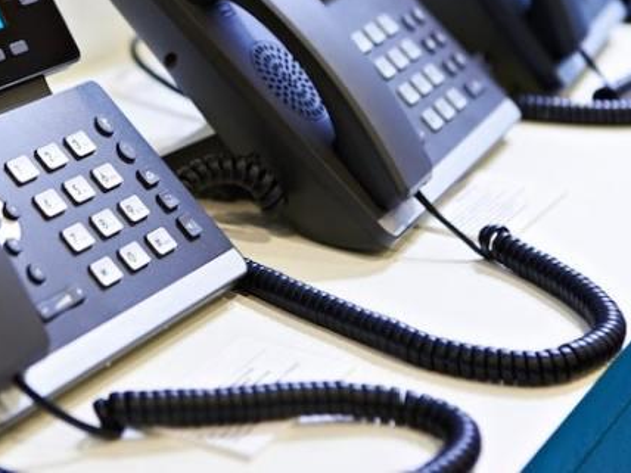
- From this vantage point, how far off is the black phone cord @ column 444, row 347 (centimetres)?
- 94.4 cm
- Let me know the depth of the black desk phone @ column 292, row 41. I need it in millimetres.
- 1032 mm
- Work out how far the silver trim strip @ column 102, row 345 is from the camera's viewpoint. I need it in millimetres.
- 910 mm
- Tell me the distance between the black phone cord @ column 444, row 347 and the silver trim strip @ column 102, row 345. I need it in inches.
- 6.2 in
